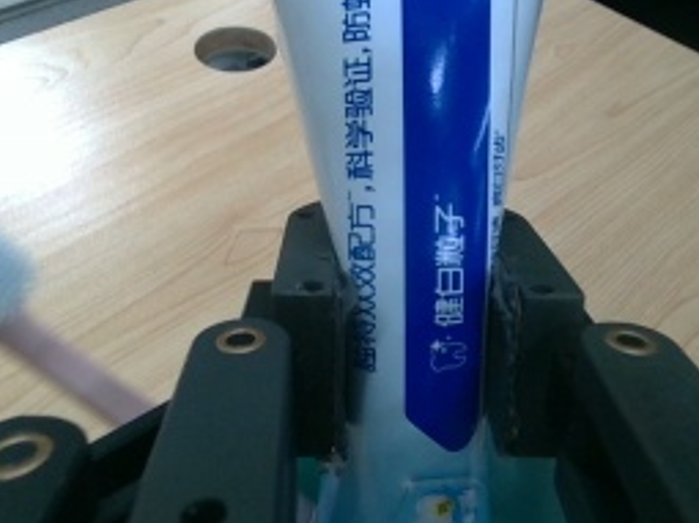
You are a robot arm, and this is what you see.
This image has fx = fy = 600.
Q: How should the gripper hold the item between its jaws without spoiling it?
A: Gently, without squeezing hard
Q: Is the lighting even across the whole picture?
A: No, there is a bright glare on the table at the left side.
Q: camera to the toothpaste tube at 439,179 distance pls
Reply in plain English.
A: Roughly 80 mm from the viewpoint.
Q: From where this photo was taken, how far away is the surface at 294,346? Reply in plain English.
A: That's 81 mm.
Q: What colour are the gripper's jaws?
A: Black
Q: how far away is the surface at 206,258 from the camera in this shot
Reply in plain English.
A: Depth: 262 mm.
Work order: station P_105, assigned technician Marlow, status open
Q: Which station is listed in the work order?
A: P_105
